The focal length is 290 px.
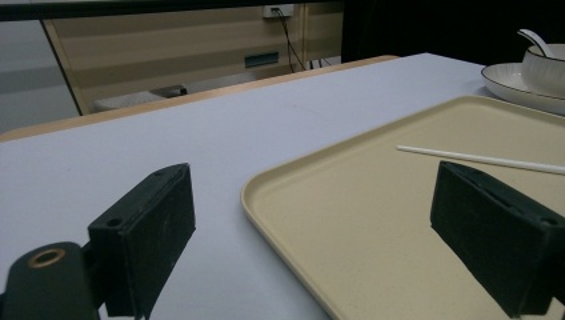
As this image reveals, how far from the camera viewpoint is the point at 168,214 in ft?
0.257

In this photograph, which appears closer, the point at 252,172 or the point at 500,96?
the point at 252,172

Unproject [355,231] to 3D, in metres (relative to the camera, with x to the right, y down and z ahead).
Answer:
(0.051, 0.050, 0.205)

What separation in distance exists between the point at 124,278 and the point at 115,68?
1372 mm

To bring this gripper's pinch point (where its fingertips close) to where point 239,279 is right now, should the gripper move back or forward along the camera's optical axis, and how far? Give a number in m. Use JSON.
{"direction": "forward", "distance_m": 0.062}

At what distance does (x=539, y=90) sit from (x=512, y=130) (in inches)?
3.23

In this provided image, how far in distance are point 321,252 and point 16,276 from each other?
0.526ft

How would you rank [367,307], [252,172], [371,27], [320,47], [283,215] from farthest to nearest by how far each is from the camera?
[320,47] > [371,27] > [252,172] > [283,215] > [367,307]

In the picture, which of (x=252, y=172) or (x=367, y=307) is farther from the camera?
(x=252, y=172)

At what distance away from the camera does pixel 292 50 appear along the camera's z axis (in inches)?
62.80

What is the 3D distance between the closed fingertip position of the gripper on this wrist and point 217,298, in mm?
99

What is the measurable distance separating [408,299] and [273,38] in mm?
1535

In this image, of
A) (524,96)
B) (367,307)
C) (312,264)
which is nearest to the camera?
(367,307)

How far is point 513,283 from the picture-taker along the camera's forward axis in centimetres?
6.9

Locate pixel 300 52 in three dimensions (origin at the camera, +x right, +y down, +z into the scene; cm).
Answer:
(10.0, -60.3, 162.1)

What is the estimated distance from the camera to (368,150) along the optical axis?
0.299 m

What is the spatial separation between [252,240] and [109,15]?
1172 millimetres

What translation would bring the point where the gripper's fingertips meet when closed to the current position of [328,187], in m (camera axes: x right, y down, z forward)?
(0.030, 0.016, 0.134)

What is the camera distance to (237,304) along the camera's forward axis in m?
0.161

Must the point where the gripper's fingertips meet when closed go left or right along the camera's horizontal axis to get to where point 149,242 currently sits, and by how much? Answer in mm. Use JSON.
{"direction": "left", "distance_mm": 41}

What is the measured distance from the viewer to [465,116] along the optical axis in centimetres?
36.6

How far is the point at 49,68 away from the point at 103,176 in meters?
1.065

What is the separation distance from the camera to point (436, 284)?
6.65 inches

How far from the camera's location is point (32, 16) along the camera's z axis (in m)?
0.882

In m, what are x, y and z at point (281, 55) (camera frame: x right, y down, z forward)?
(-0.005, -0.573, 1.579)

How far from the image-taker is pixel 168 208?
0.257ft
